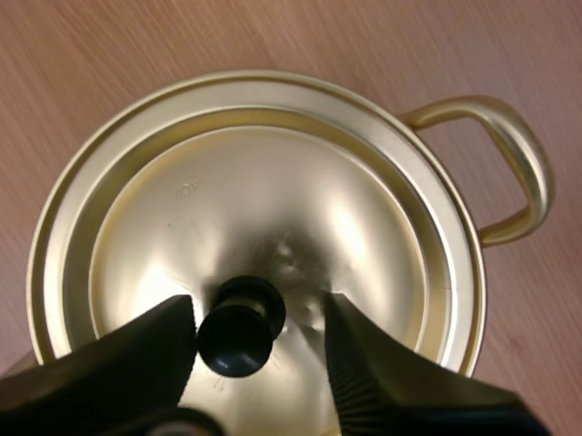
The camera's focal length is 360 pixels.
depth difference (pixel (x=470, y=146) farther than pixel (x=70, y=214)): 6.2 centimeters
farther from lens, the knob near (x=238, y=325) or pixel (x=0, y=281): Pixel (x=0, y=281)
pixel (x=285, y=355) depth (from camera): 13.3 centimeters
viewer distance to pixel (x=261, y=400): 13.6 centimeters
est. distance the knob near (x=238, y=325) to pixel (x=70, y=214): 7.9 centimeters
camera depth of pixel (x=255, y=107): 12.3 centimeters
